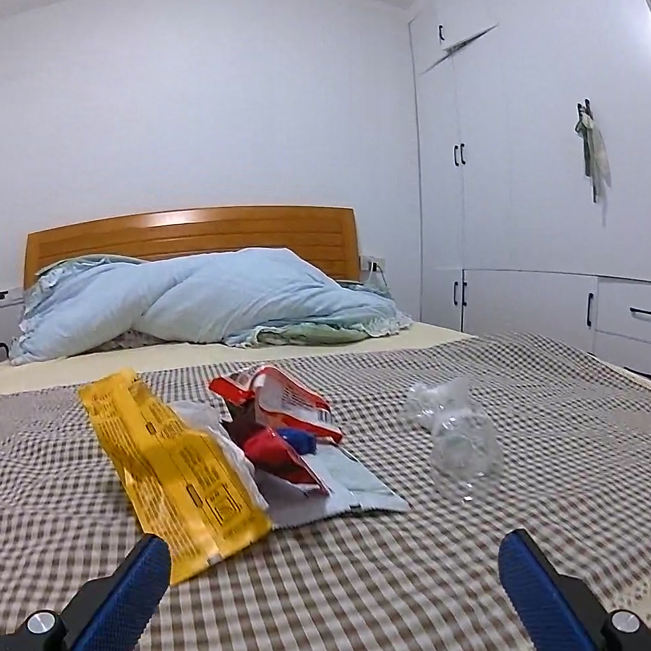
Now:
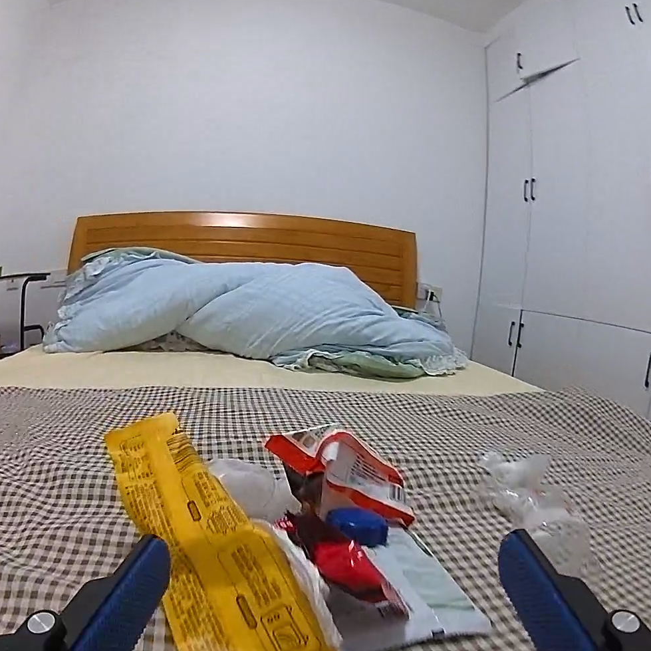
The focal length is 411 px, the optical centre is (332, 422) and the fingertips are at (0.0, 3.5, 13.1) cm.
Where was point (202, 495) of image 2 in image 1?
[156, 416]
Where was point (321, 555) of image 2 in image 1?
[247, 442]
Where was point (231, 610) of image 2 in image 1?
[183, 496]
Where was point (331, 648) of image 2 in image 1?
[259, 510]
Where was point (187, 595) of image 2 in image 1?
[149, 491]
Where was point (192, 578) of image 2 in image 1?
[152, 479]
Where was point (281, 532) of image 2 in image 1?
[216, 431]
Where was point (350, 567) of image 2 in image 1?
[270, 448]
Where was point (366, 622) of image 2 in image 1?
[291, 498]
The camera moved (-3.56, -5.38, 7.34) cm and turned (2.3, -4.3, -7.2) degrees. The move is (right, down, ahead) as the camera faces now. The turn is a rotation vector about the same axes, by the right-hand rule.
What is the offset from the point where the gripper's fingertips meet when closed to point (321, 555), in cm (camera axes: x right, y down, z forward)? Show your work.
Match in image 1: (247, 442)
Lens distortion: small
Corrected for the turn = (247, 442) rotated by (-2.3, 4.3, 7.2) degrees = (276, 449)
Parallax in y = 449 - 555 = -106 px
Pixels from centre = 449 - 422 = 27 px
Depth = (focal length · move down - pixels from centre · move ahead) / parallax = (411 · (-5.38) - 27 · 7.34) / (-106) = (-2211.18 - 198.18) / (-106) = -2409.36 / (-106) = 22.7 cm
Right of the camera ≈ -0.6 cm
Down from the camera ≈ 7.6 cm
Offset = (right, down, depth) - fingertips = (-0.6, 7.6, 22.7) - (0.0, 3.5, 13.1) = (-0.6, 4.1, 9.6) cm
Is that point where the fingertips would close? no
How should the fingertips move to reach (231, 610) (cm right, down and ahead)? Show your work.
Match in image 1: (183, 496)
Lens distortion: too large to triangulate
Depth by eye ≈ 20.7 cm
Right of the camera ≈ -5.6 cm
Down from the camera ≈ 10.4 cm
Offset = (right, down, depth) - fingertips = (-5.6, 10.4, 20.7) - (0.0, 3.5, 13.1) = (-5.6, 6.9, 7.6) cm
Is that point where the fingertips would close? no
